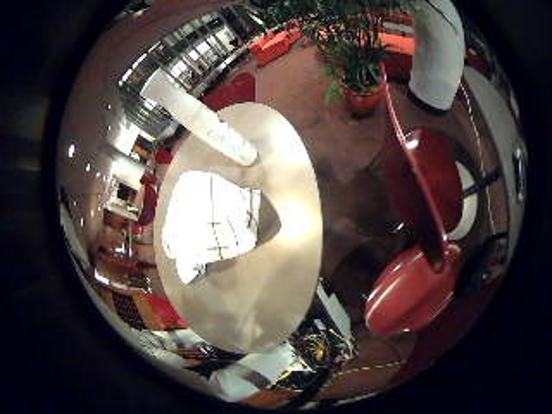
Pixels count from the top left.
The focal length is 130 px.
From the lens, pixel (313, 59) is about 195.5 cm away.
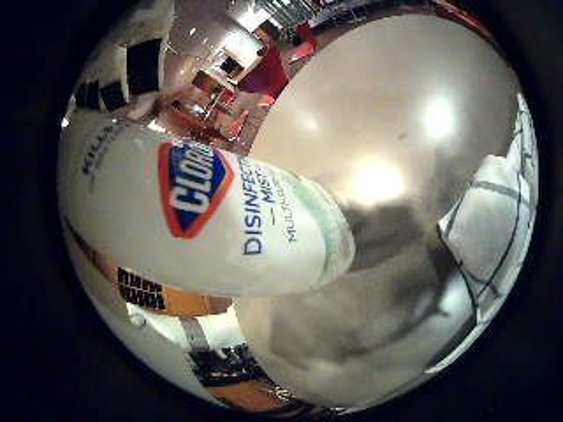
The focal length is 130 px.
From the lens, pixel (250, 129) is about 222.4 cm away.
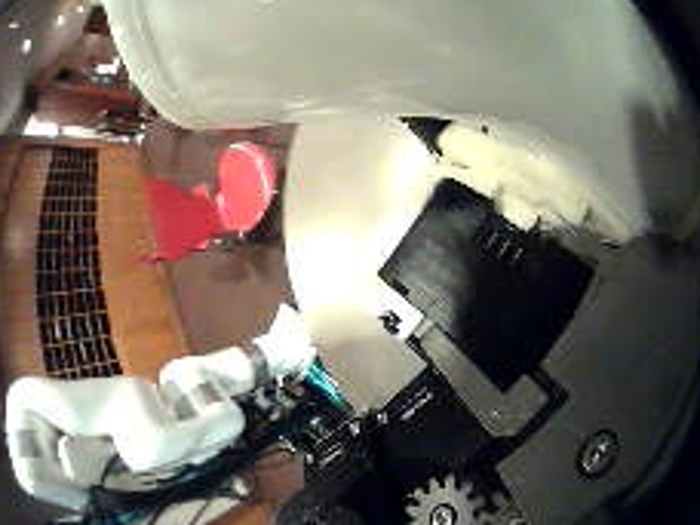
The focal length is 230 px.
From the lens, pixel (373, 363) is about 39.1 cm away.
